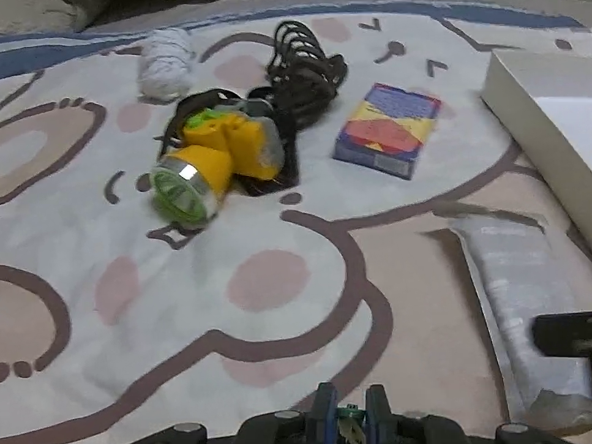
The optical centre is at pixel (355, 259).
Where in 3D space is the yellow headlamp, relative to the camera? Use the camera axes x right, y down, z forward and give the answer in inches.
(-3.4, -3.2, 10.6)

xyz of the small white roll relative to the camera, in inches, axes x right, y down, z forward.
(-6.3, -7.6, 13.2)

